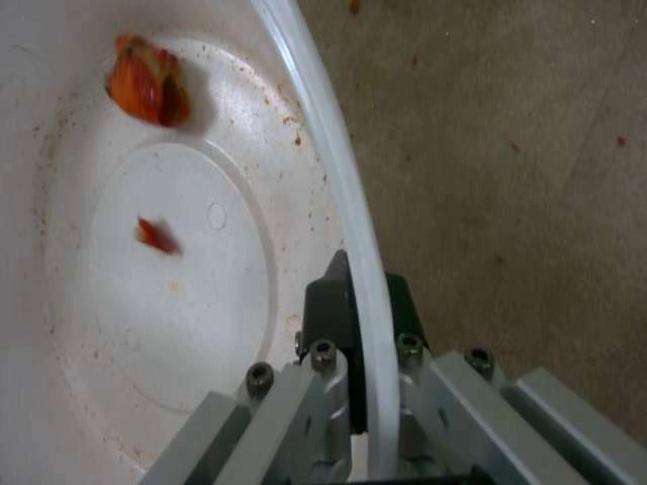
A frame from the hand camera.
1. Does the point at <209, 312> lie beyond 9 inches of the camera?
Nope.
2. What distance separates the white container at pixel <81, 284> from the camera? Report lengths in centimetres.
Approximately 19.0 centimetres.
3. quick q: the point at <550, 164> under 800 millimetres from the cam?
Yep.
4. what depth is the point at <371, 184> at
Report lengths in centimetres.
I'd estimate 69.4 centimetres.
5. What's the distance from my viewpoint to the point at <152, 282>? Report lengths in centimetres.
It's 18.3 centimetres away.
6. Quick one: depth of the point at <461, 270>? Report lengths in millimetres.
Approximately 657 millimetres.
